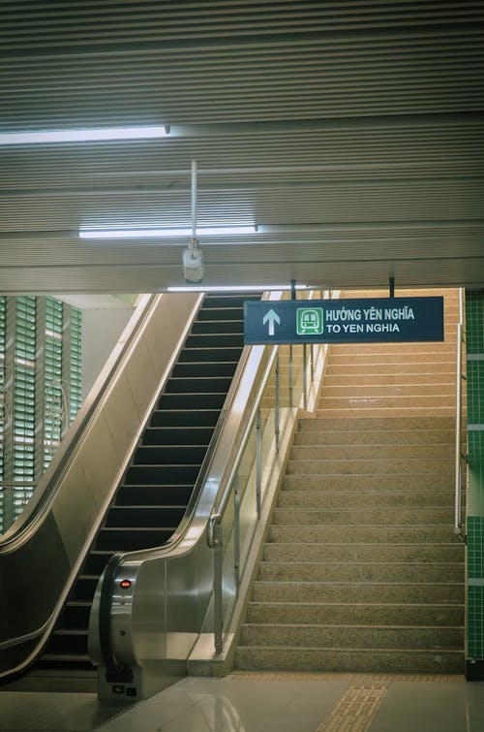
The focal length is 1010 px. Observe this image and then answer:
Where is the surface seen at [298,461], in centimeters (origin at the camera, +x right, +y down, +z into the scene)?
(64, 108, 1146)

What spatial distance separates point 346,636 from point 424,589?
36.7 inches

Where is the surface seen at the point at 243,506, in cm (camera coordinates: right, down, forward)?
(1, 136, 979)

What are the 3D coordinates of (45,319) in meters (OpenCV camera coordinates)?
(-2.68, -0.63, 13.70)

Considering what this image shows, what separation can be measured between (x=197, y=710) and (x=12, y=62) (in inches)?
178

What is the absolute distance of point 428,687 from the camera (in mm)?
7824

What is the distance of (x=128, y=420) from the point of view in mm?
11719

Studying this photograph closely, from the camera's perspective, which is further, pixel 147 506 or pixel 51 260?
pixel 147 506

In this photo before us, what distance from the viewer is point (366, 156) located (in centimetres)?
593

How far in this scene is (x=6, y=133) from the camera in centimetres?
549

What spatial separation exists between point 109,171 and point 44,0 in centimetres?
212

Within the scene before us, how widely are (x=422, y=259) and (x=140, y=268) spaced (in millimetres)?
2429

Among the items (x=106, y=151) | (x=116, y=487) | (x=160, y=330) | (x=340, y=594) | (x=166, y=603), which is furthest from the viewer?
(x=160, y=330)

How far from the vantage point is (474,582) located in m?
8.44

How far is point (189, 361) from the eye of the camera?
1358cm

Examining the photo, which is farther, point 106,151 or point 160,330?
point 160,330

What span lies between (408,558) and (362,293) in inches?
274

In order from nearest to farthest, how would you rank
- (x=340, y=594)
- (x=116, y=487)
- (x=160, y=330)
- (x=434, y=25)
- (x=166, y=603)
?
(x=434, y=25)
(x=166, y=603)
(x=340, y=594)
(x=116, y=487)
(x=160, y=330)

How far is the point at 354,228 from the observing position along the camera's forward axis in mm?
7426

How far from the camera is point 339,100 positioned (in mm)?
5043

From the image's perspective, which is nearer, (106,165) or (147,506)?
(106,165)

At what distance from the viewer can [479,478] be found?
29.3ft

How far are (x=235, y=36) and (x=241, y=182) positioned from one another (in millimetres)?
2143
